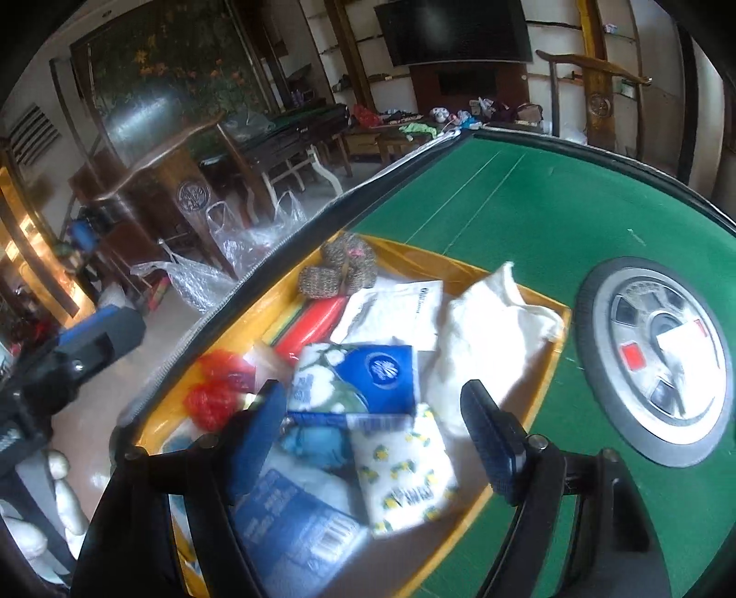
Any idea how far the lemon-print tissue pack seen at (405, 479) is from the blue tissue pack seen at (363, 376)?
Around 2.3 inches

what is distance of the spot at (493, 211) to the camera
Around 11.7 inches

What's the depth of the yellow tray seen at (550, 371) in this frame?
Around 5.2 inches

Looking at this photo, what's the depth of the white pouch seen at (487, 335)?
Around 6.0 inches

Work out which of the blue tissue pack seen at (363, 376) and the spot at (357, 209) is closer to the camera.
The blue tissue pack seen at (363, 376)

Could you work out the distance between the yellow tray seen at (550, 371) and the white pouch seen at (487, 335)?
Around 1.7 inches

